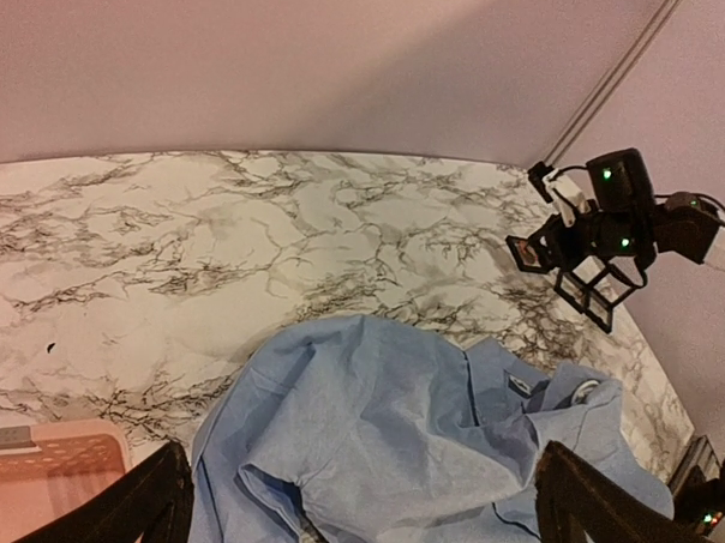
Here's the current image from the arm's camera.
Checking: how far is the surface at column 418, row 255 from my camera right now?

roughly 0.548 m

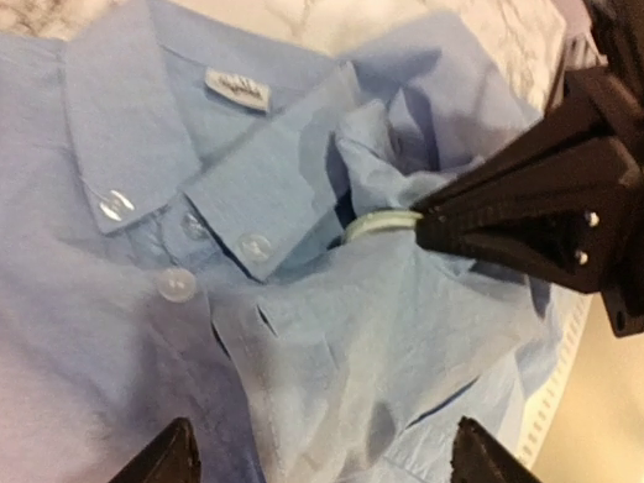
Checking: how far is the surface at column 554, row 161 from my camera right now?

roughly 0.124 m

